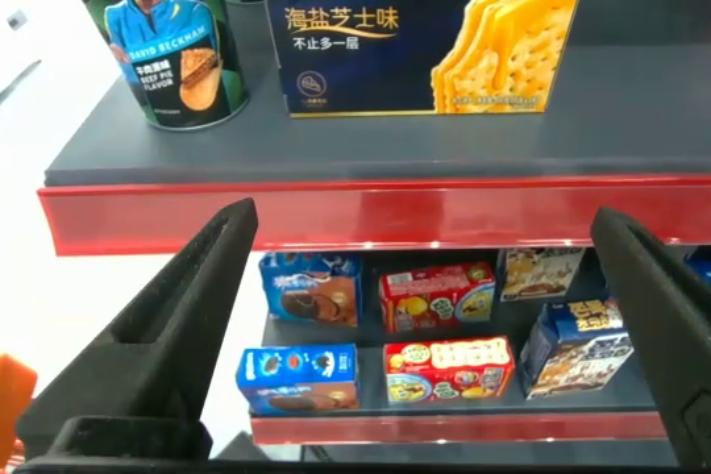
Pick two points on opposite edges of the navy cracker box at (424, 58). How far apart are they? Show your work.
True size ≈ 17.4 cm
Endpoints: (278, 58), (560, 58)
Size in pixels = 560 − 278 = 282 px
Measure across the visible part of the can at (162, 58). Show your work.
True size ≈ 6.6 cm
Endpoints: (121, 69), (233, 40)
Size in pixels = √((233 − 121)² + (69 − 40)²) = 116 px
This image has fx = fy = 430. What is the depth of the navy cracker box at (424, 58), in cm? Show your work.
Distance = focal length × true size / size in pixels = 430 × 17.4 / 282 = 26.5 cm
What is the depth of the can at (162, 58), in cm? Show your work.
Distance = focal length × true size / size in pixels = 430 × 6.6 / 116 = 24.5 cm
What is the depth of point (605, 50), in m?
0.34
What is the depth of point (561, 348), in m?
0.48
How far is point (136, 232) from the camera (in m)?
0.25
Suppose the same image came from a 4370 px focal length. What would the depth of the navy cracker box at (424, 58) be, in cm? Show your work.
Distance = focal length × true size / size in pixels = 4370 × 17.4 / 282 = 269.6 cm
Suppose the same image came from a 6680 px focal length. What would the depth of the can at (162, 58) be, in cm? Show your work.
Distance = focal length × true size / size in pixels = 6680 × 6.6 / 116 = 380.1 cm
